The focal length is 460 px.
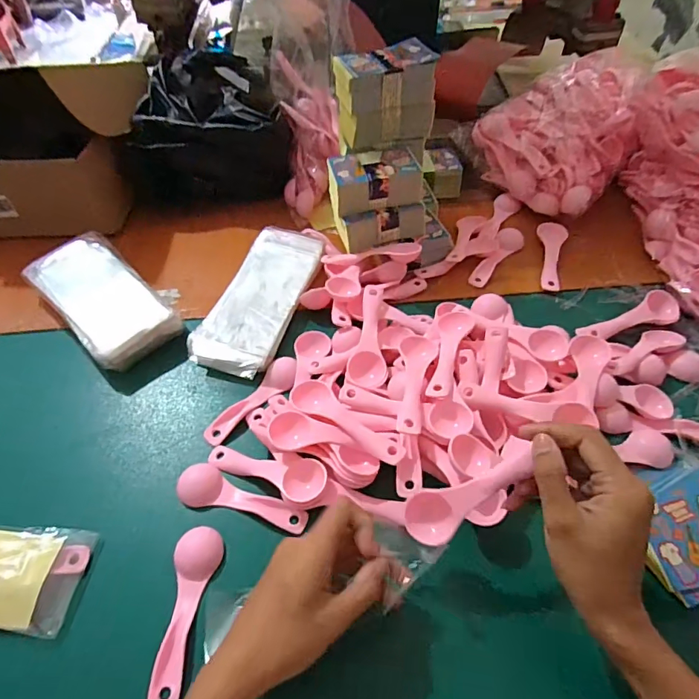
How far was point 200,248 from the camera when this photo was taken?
583mm

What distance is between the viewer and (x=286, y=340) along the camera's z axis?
19.04 inches

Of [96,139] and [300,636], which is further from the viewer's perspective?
[96,139]

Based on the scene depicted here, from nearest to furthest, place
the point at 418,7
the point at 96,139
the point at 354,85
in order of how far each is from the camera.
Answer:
the point at 354,85 → the point at 96,139 → the point at 418,7

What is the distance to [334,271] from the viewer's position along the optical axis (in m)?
0.51

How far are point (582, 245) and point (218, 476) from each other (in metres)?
0.51

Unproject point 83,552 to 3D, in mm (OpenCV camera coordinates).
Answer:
(-203, 155, 349)

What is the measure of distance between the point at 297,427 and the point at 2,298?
40.8cm

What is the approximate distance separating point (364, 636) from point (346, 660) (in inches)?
0.75

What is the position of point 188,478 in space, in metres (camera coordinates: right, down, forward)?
(-0.135, 0.108, 0.382)

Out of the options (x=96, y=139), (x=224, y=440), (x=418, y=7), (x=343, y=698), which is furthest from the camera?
(x=418, y=7)

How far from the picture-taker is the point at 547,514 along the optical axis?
269 millimetres

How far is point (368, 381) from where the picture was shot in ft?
1.38

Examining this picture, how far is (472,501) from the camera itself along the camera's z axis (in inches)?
11.99

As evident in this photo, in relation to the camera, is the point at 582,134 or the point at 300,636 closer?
the point at 300,636

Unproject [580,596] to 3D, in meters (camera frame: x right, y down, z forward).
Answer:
(0.131, 0.141, 0.260)

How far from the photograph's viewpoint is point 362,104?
18.55 inches

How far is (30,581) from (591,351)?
0.49 meters

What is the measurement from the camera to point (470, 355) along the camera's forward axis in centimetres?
41.8

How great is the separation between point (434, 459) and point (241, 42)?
994 millimetres

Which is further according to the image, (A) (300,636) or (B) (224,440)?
(B) (224,440)

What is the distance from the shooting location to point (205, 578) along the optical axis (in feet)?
1.10

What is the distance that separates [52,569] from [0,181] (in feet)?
1.49
